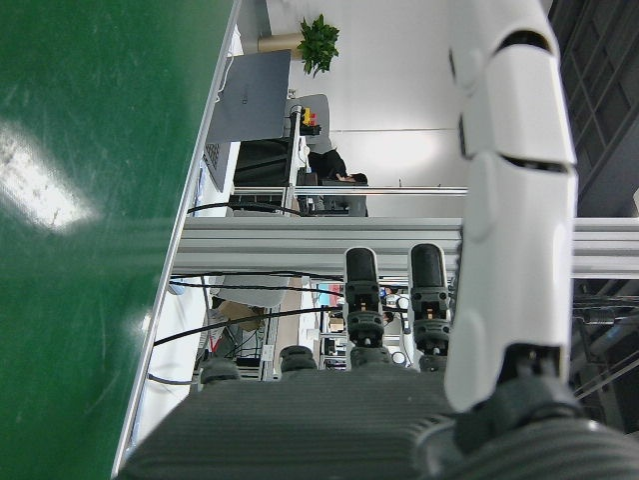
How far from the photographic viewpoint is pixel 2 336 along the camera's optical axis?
188mm

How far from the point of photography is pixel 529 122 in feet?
0.402

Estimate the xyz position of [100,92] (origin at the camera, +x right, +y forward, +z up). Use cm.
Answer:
(-12.4, 26.0, 8.5)

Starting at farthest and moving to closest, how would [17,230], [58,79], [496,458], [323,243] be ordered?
1. [323,243]
2. [58,79]
3. [17,230]
4. [496,458]

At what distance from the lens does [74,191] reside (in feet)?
0.776

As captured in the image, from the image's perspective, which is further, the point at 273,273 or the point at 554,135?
the point at 273,273

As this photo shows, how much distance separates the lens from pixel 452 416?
0.091 metres

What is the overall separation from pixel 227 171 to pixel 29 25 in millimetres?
1269

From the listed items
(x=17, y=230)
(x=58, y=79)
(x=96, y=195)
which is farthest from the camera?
(x=96, y=195)

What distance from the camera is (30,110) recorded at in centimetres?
20.4

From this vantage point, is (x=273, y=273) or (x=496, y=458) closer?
(x=496, y=458)

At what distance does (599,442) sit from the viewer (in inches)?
2.75

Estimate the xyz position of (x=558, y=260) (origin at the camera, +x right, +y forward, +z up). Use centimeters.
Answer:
(4.3, 8.4, -0.3)

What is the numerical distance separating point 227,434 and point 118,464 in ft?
0.709

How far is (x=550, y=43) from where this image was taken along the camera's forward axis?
0.134 meters

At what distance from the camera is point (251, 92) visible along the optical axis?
4.105 ft

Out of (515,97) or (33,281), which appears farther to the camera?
(33,281)

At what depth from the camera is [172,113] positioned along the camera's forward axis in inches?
14.23

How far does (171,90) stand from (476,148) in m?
0.295

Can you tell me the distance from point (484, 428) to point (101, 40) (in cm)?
27.8

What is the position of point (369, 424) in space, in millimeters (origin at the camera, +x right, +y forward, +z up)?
(11, 101, -39)

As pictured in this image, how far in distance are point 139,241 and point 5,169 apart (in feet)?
0.401
